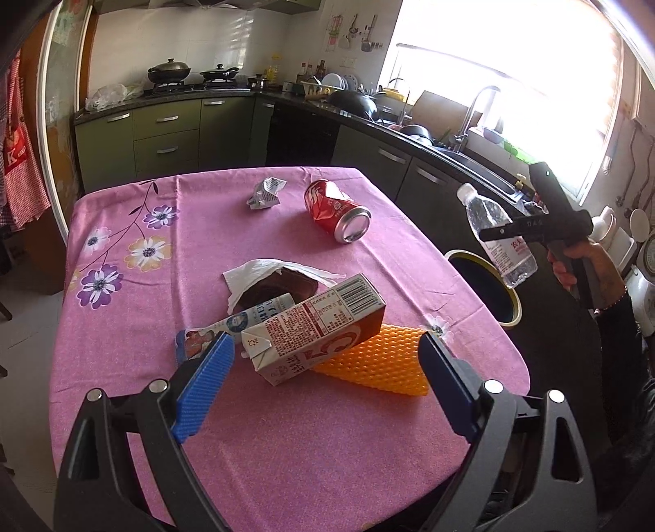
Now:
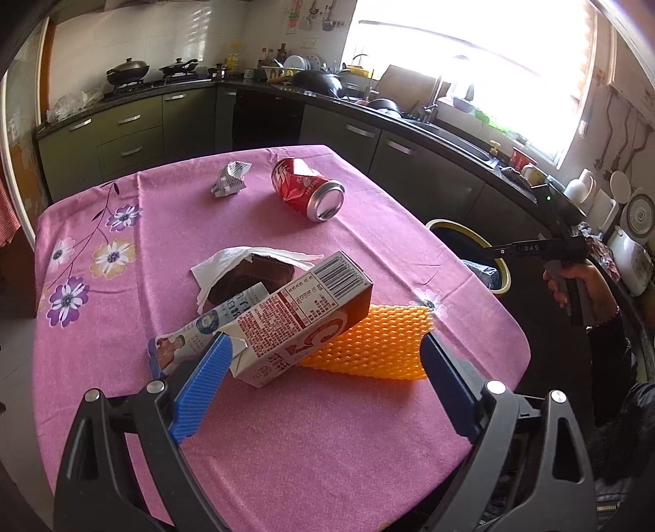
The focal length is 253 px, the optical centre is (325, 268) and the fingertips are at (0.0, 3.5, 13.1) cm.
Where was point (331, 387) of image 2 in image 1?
[339, 392]
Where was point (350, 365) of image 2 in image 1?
[358, 375]
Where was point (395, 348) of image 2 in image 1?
[400, 365]
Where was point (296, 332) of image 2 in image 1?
[315, 338]
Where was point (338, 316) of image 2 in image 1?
[352, 330]
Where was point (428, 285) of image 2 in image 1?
[439, 312]
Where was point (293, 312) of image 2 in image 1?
[315, 321]
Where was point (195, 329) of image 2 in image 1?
[225, 326]
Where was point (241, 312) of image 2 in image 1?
[269, 316]
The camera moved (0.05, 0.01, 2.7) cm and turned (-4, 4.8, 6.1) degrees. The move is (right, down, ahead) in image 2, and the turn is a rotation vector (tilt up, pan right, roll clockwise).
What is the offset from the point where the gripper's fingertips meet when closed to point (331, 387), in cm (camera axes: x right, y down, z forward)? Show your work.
Same point in image 1: (339, 392)
Lens distortion: too large to triangulate
Depth ≈ 19.2 cm
Right of the camera ≈ 0.5 cm
Down from the camera ≈ 9.8 cm
Offset = (right, down, depth) - fingertips = (0.5, 9.8, 19.2) - (0.0, 3.5, 13.1) = (0.5, 6.3, 6.1) cm
Between the fingers? no
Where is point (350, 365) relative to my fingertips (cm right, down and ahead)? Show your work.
Same point in image 1: (358, 375)
Lens distortion: too large to triangulate
Depth ≈ 19.6 cm
Right of the camera ≈ 2.1 cm
Down from the camera ≈ 8.0 cm
Offset = (right, down, depth) - fingertips = (2.1, 8.0, 19.6) - (0.0, 3.5, 13.1) = (2.1, 4.5, 6.5) cm
Between the fingers? no
